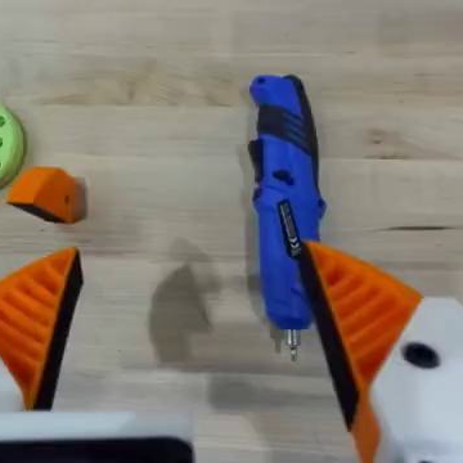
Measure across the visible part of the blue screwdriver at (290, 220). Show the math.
Real size ≈ 20.1 cm
Endpoints: (276, 75), (301, 329)
Size in the image = √((301 - 276)² + (329 - 75)²) = 255 px
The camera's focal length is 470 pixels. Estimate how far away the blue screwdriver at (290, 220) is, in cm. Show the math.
Distance = focal length · real size / size in the image = 470 · 20.1 / 255 = 37.0 cm
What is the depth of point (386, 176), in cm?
39.5
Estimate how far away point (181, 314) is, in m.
0.390
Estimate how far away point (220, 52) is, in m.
0.423
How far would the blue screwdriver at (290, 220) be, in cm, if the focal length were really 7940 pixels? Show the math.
Distance = focal length · real size / size in the image = 7940 · 20.1 / 255 = 625.9 cm
